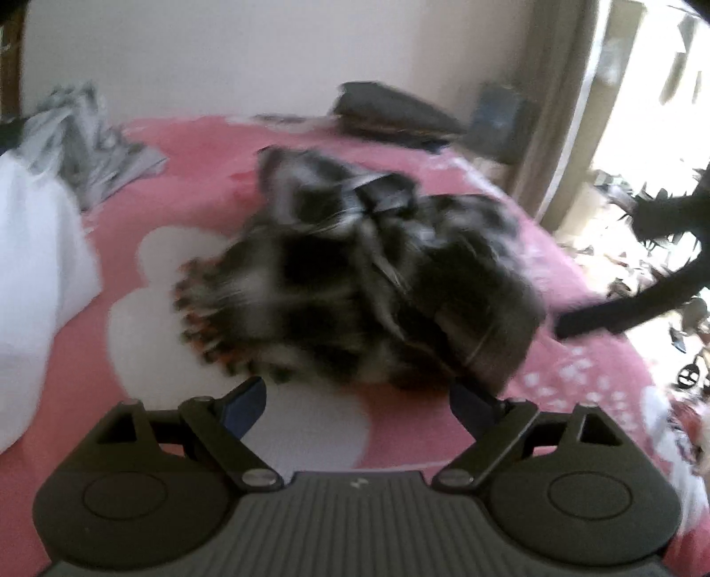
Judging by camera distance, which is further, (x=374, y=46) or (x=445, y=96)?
(x=445, y=96)

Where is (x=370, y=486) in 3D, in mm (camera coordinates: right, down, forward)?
(3, 37, 59)

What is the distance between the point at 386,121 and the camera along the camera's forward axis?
0.599 metres

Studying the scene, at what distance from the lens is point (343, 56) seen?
1.201 metres

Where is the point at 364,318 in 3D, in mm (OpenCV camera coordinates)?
(6, 10, 214)

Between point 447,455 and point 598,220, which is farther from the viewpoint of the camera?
point 598,220

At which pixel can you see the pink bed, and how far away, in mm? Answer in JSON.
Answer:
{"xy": [187, 160], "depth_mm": 443}

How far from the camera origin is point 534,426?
0.078m

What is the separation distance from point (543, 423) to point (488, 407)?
2.4 cm

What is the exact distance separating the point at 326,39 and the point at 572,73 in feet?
3.853

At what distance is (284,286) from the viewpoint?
217 mm

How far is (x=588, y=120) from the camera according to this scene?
1298mm

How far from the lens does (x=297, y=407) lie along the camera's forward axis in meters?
0.204

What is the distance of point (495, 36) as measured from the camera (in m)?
1.171

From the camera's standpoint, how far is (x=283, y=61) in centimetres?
116.0

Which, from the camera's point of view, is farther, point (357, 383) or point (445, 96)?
point (445, 96)

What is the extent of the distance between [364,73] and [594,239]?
178.9 cm

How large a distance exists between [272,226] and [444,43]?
5.348 ft

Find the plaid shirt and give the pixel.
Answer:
(373,284)
